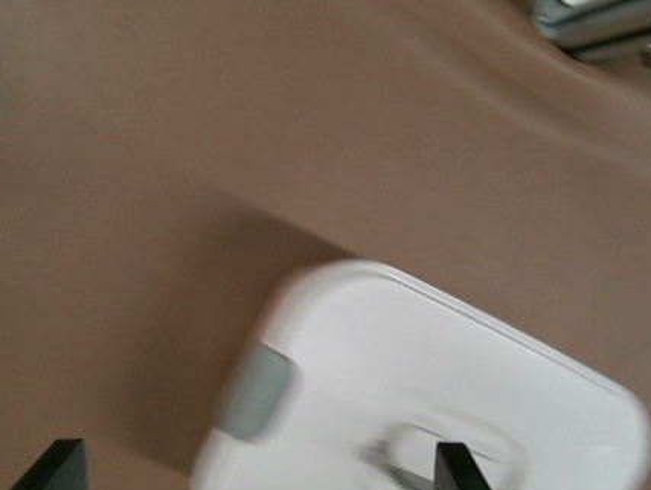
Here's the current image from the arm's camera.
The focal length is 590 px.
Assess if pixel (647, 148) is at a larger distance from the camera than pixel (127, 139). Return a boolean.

true

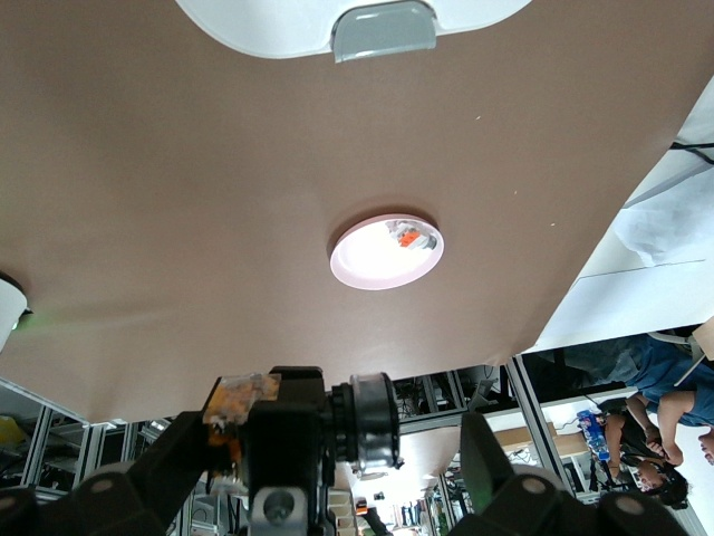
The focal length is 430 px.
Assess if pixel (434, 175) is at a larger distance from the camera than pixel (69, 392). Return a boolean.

false

